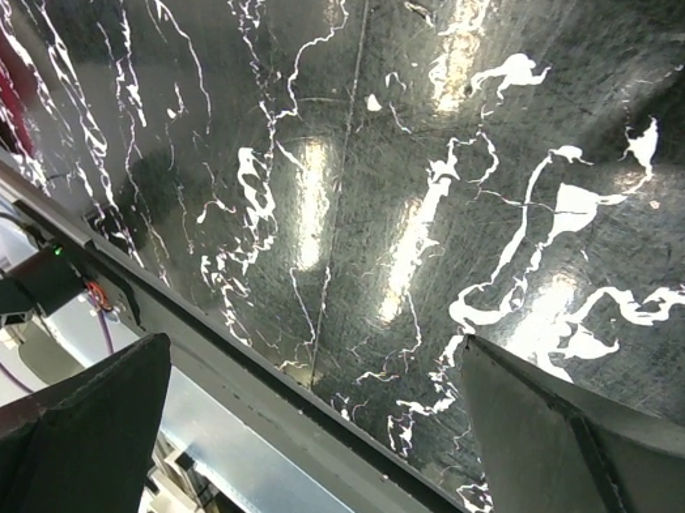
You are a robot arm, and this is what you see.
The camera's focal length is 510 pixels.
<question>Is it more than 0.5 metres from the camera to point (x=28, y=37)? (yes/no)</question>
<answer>no</answer>
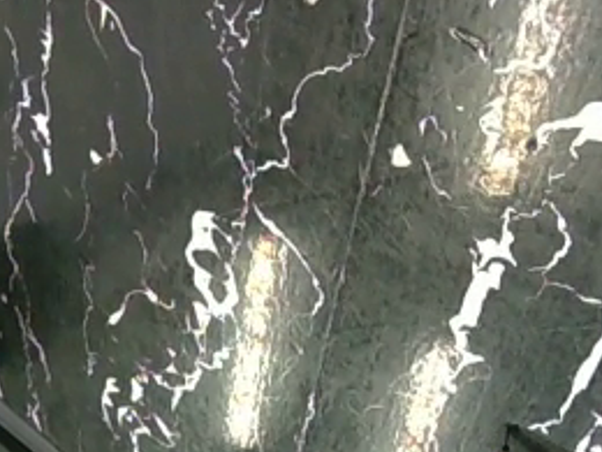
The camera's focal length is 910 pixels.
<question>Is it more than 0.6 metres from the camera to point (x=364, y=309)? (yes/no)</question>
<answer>no</answer>
